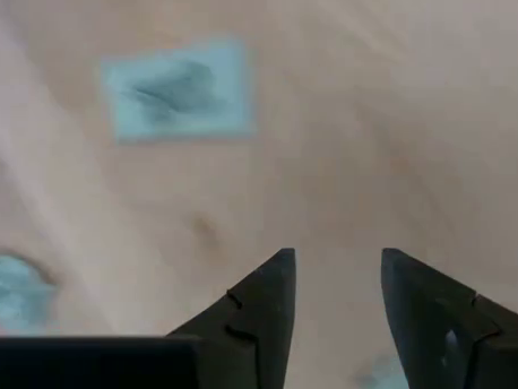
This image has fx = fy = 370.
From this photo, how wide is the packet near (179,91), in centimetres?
3.5 centimetres.

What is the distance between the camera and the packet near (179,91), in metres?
0.147 metres.

